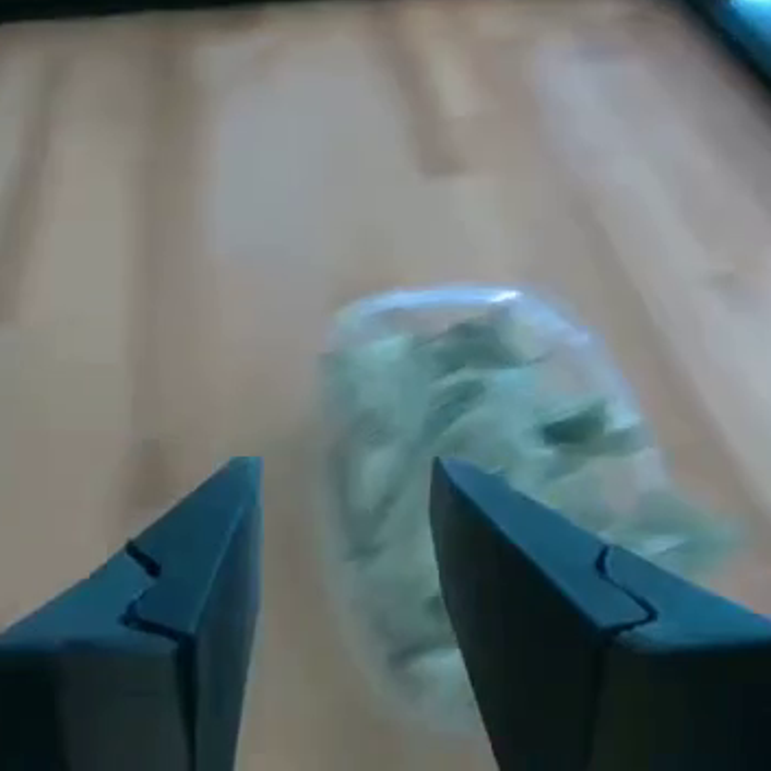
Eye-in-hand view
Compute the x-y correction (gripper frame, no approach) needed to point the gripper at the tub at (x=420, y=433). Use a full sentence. To center the tub at (x=420, y=433) on the tool axis, the gripper moves 2.8 centimetres right and 3.7 centimetres down.
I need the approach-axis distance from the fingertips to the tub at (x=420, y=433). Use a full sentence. The axial distance from the jaws to the tub at (x=420, y=433) is 10.1 centimetres.
